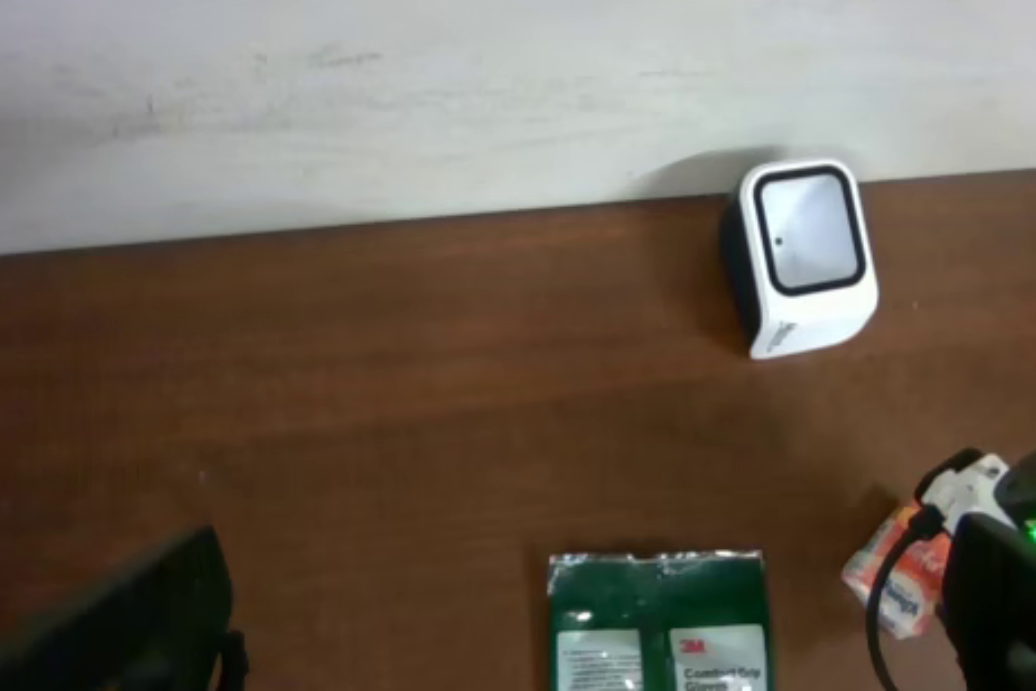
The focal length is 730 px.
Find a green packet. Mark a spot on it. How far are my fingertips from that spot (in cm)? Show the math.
Where the fingertips would meet: at (587, 561), depth ≈ 9.5 cm
Green packet: at (658, 618), depth ≈ 45.4 cm
Ahead = object depth − fingertip depth = 45.4 − 9.5 = 35.9 cm
Right of the fingertips ≈ 4.1 cm
Down from the fingertips ≈ 16.2 cm
Distance = √(ahead² + right² + down²) = √(35.9² + 4.1² + 16.2²) = 39.6 cm
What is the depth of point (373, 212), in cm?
53.5
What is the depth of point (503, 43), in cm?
39.7
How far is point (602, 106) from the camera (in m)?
0.47
